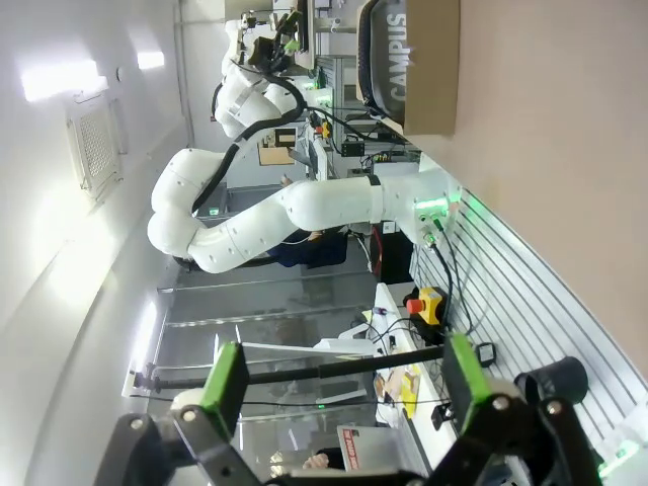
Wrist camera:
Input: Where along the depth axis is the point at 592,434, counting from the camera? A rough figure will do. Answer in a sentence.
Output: The point at 592,434 lies at roughly 38 cm from the camera.
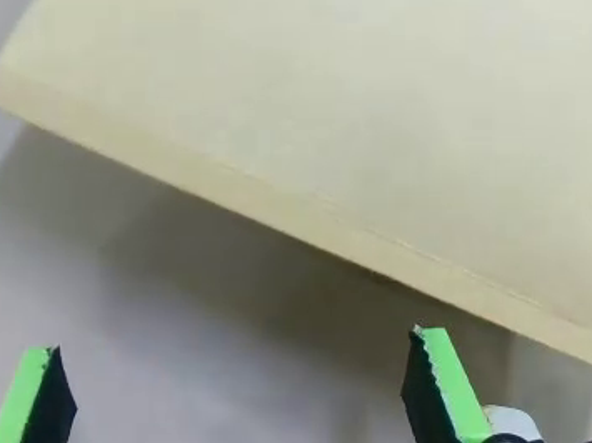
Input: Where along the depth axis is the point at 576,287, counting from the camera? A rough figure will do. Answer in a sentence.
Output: The point at 576,287 lies at roughly 16 cm from the camera.
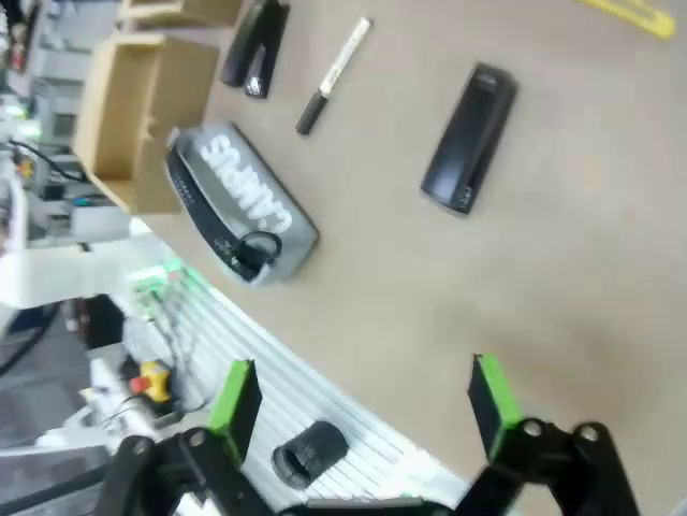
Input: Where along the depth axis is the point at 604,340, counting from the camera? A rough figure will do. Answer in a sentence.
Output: The point at 604,340 lies at roughly 26 cm from the camera.
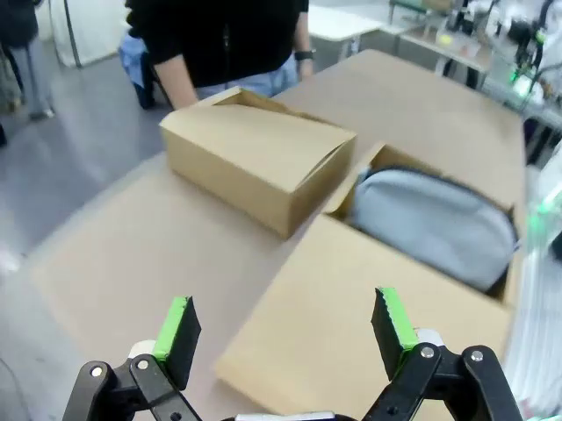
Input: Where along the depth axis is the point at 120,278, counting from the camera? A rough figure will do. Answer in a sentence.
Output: The point at 120,278 lies at roughly 36 cm from the camera.
